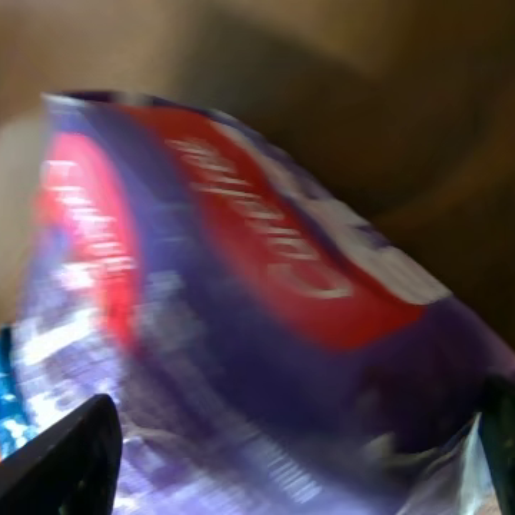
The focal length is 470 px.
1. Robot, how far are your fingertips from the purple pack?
2.0 cm
